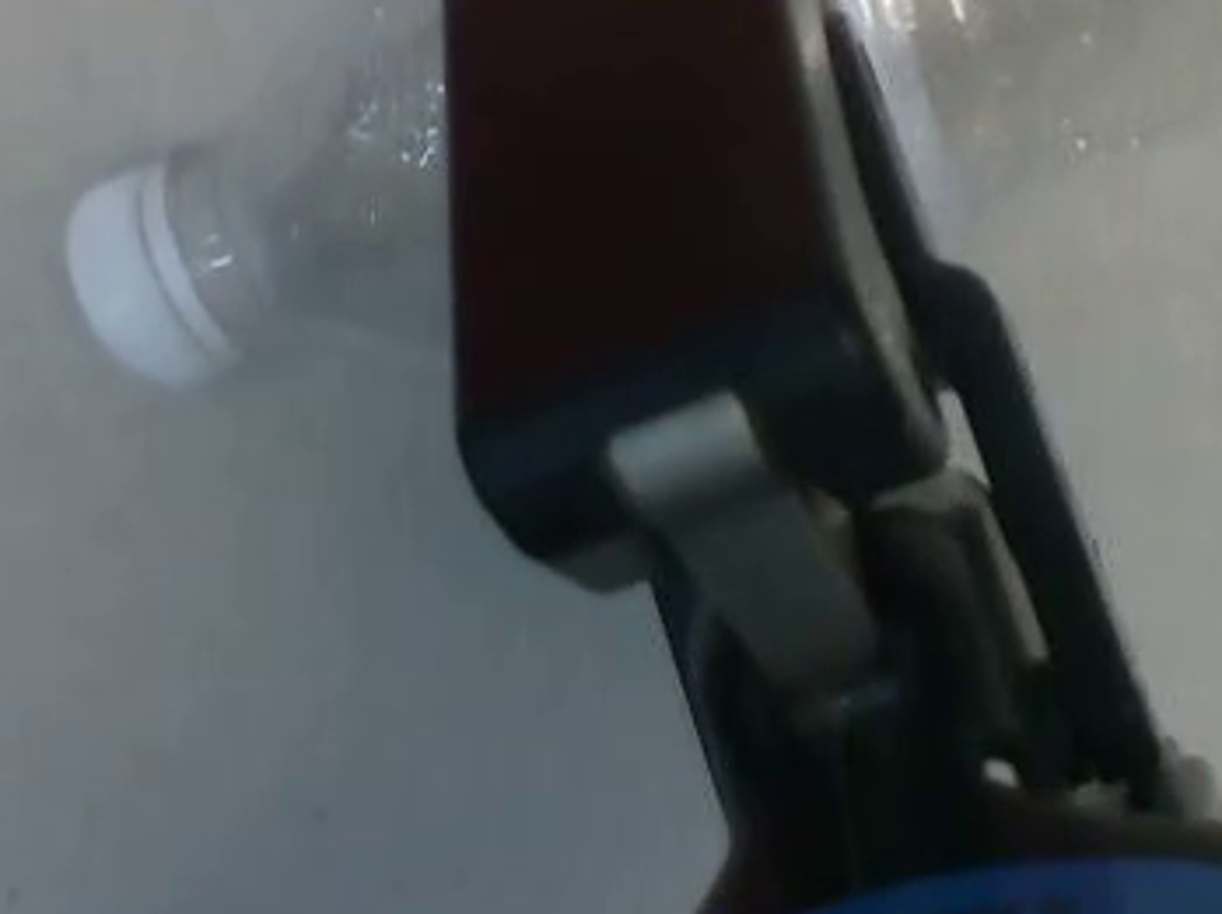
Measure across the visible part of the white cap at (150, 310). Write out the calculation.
Actual size ~ 3.1 cm
Edges: (101, 182), (180, 388)
Apparent size = sqrt((180 - 101)**2 + (388 - 182)**2) = 221 px
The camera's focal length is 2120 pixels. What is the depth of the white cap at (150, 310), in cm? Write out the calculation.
Distance = focal length * actual size / apparent size = 2120 * 3.1 / 221 = 29.7 cm
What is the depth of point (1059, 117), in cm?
26.9
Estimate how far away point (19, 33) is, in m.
0.323
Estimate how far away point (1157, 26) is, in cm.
26.0
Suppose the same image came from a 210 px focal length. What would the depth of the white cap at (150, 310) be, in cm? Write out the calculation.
Distance = focal length * actual size / apparent size = 210 * 3.1 / 221 = 2.9 cm
